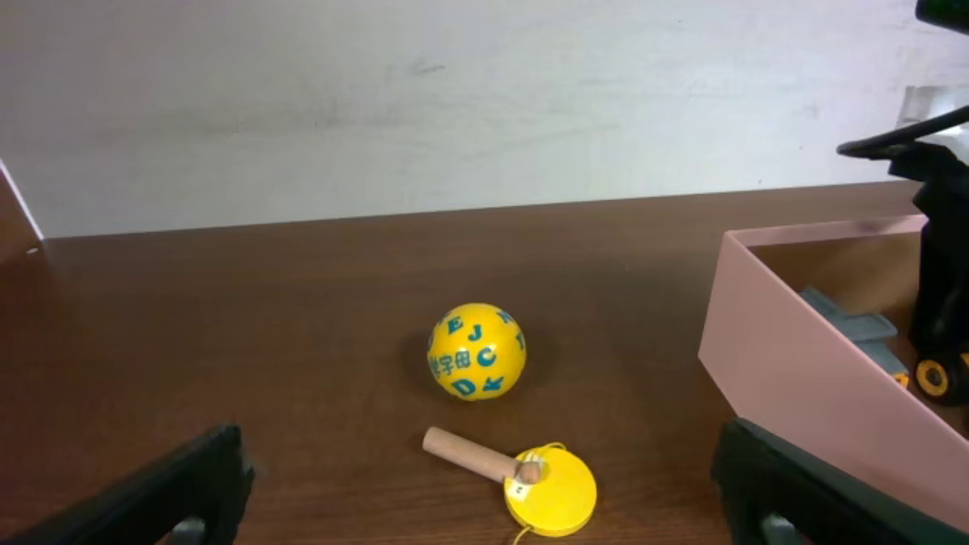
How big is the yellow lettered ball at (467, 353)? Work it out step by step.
Physical size ≈ 6.7 cm
Endpoints: (428, 361), (525, 342)
Apparent size = √((525 − 428)² + (361 − 342)²) = 99 px
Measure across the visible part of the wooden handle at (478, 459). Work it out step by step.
Physical size ≈ 5.8 cm
Endpoints: (424, 437), (515, 474)
Apparent size = √((515 − 424)² + (474 − 437)²) = 98 px
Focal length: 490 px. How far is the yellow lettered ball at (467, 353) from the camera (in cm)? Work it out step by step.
Depth = focal length × physical size ÷ apparent size = 490 × 6.7 ÷ 99 = 33.2 cm
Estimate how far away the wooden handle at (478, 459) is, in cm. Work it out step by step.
Depth = focal length × physical size ÷ apparent size = 490 × 5.8 ÷ 98 = 29.0 cm
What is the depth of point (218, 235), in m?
0.598
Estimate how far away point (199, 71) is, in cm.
52.5
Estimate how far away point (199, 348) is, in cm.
40.3
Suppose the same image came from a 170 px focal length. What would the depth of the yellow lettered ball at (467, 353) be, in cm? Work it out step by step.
Depth = focal length × physical size ÷ apparent size = 170 × 6.7 ÷ 99 = 11.5 cm
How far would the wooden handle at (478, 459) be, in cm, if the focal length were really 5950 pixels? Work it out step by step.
Depth = focal length × physical size ÷ apparent size = 5950 × 5.8 ÷ 98 = 352.1 cm
